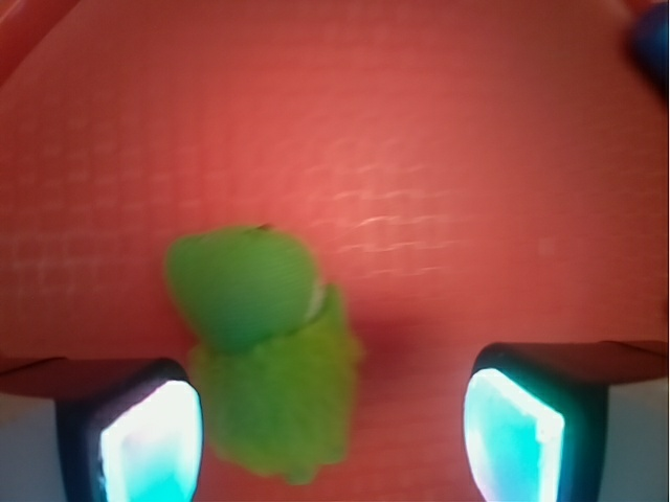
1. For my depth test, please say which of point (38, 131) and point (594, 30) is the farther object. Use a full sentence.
Of point (38, 131) and point (594, 30), the one with the larger depth is point (594, 30).
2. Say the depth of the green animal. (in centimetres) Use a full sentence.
From the viewpoint of this photo, the green animal is 7.8 centimetres away.
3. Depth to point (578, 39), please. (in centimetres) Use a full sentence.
The estimated depth of point (578, 39) from the camera is 12.3 centimetres.
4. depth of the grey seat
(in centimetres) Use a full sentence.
This photo doesn't show any grey seat.
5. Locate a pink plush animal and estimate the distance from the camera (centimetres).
I'd need a view that shows the pink plush animal, and this one doesn't.
